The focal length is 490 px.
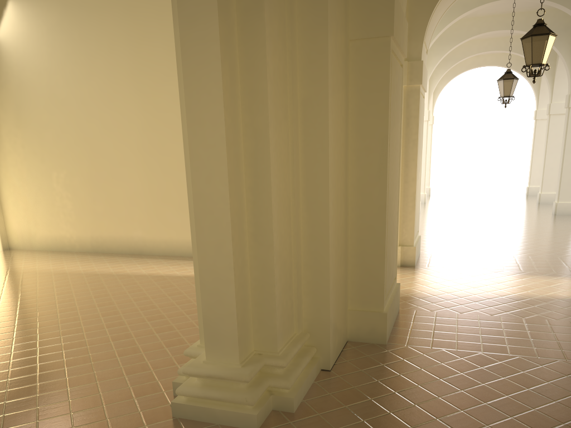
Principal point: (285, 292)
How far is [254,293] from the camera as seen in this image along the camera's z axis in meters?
4.71

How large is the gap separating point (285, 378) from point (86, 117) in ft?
33.2

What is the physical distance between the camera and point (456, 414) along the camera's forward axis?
4.53 metres

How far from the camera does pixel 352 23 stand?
17.6 feet

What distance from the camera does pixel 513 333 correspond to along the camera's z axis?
645 centimetres

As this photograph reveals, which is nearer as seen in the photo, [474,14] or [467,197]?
[474,14]

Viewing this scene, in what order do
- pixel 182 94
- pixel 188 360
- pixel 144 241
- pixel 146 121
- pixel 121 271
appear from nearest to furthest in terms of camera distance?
pixel 182 94 → pixel 188 360 → pixel 121 271 → pixel 146 121 → pixel 144 241

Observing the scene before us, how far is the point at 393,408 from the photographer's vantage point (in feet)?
15.3

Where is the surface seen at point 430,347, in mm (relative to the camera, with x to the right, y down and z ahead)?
(1804, 694, 6088)

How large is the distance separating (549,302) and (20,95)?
1294 cm

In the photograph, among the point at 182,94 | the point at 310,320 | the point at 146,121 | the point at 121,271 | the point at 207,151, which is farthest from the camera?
the point at 146,121

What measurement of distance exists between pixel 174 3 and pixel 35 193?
417 inches

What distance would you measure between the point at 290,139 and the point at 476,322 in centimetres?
391

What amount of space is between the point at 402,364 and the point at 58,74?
11.1 metres

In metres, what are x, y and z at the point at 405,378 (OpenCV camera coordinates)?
(1.30, 0.93, 5.29)

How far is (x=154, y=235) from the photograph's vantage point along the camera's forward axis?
12.2m

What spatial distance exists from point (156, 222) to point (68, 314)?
187 inches

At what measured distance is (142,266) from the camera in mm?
11179

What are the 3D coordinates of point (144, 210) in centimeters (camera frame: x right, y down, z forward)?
(-351, -201, 1214)

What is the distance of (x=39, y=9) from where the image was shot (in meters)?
11.6

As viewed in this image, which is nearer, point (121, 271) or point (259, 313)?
point (259, 313)

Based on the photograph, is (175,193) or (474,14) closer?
(175,193)

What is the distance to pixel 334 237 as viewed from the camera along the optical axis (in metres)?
5.31
